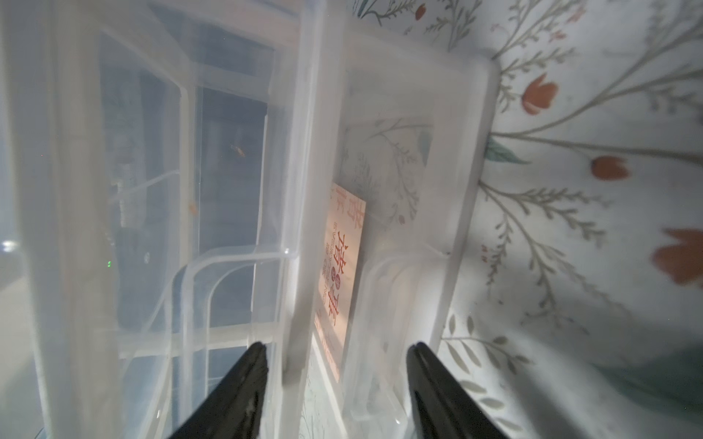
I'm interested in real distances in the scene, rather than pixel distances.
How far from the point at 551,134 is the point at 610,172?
0.062ft

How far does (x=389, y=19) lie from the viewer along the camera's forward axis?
169 millimetres

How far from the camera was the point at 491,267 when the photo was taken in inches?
3.65

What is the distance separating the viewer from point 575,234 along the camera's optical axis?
70 millimetres

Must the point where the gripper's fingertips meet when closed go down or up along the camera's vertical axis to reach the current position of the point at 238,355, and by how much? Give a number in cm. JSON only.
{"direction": "down", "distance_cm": 5.4}

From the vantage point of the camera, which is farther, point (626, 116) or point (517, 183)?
point (517, 183)

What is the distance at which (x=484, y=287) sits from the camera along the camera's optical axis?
95 mm

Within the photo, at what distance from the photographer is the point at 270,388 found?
3.97 inches

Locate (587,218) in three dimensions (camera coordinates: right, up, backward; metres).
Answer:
(0.068, -0.001, -0.068)

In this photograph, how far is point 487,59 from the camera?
96 mm

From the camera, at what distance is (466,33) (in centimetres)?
10.8

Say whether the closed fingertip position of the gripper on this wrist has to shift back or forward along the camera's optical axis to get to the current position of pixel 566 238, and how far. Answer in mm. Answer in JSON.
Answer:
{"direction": "back", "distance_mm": 23}

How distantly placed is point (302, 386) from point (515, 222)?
9.4 centimetres

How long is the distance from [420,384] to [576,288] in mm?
54

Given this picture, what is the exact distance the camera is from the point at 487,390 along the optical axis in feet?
0.301

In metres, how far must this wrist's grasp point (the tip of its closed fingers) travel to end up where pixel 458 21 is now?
0.146

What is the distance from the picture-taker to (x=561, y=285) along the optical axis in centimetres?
7.2

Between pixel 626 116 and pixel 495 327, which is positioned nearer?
pixel 626 116

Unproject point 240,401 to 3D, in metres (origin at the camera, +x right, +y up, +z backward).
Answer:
(-0.029, -0.050, -0.070)

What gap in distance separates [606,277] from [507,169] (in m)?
0.040

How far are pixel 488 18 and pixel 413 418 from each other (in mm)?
146

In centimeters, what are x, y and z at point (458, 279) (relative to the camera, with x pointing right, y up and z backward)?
(5.1, -2.6, -10.7)

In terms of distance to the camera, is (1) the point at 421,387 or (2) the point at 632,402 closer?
(2) the point at 632,402

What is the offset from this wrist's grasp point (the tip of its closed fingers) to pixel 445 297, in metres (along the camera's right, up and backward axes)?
(0.047, 0.016, -0.017)
